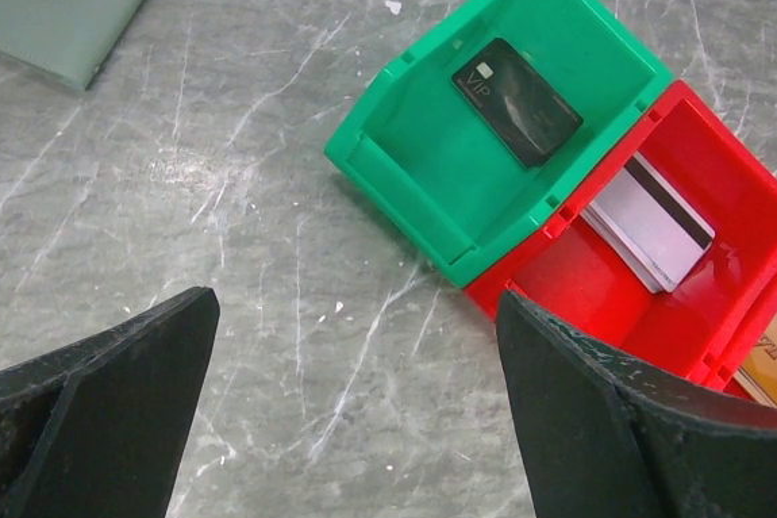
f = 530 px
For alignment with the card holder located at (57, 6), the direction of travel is left.
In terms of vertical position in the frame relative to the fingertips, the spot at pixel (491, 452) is further down.
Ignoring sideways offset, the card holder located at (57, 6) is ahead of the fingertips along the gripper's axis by 234 millimeters.
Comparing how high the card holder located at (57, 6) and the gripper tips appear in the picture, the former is higher.
